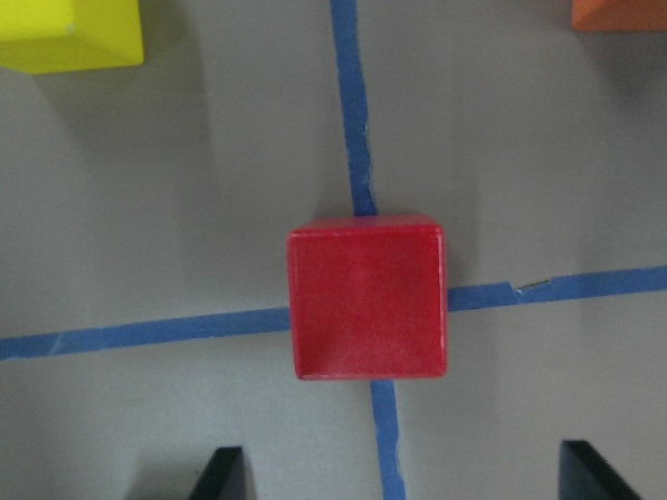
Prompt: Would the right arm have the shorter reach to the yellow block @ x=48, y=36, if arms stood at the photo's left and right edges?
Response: No

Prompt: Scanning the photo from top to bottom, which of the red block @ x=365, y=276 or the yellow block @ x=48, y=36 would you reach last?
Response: The red block

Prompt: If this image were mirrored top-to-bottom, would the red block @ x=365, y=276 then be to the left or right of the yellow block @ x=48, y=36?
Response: Right

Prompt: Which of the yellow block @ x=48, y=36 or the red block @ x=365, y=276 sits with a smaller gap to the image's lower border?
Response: The red block

